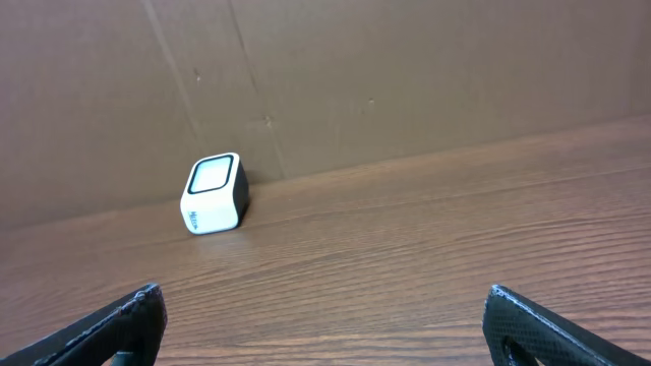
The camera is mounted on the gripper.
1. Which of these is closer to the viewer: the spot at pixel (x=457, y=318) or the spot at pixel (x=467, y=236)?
The spot at pixel (x=457, y=318).
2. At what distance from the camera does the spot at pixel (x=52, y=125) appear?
0.672 metres.
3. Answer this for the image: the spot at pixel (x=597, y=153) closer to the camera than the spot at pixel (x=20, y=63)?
Yep.
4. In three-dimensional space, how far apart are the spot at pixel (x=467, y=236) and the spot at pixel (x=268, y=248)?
0.258 metres.
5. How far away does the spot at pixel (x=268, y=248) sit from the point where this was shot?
0.459 metres.
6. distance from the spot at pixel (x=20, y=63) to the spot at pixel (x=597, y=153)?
1.000 metres.
